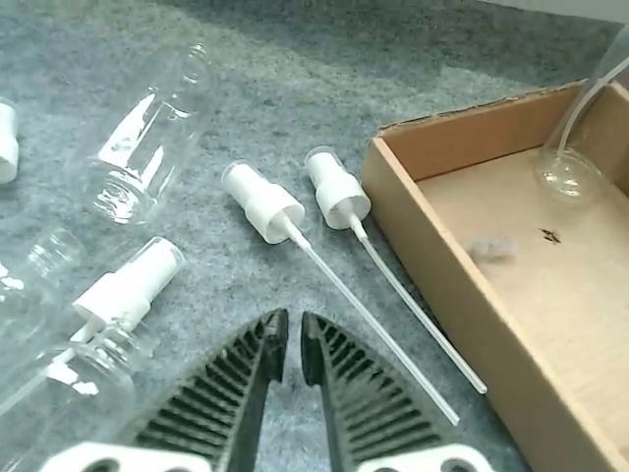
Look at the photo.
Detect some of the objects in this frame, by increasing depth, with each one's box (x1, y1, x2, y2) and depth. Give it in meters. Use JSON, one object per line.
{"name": "clear plastic bottle", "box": [0, 322, 156, 472], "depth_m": 0.161}
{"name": "clear plastic bottle", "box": [0, 229, 83, 355], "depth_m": 0.166}
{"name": "white spray pump", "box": [0, 237, 185, 416], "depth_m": 0.166}
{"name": "white spray pump", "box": [221, 161, 460, 425], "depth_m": 0.191}
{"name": "white spray pump", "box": [305, 147, 487, 394], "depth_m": 0.200}
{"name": "clear plastic bottle", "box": [71, 44, 209, 224], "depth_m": 0.205}
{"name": "brown cardboard box", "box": [363, 85, 629, 472], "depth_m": 0.206}
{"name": "small translucent plastic piece", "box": [468, 235, 517, 262], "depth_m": 0.208}
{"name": "small translucent plastic piece", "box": [536, 27, 629, 205], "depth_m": 0.253}

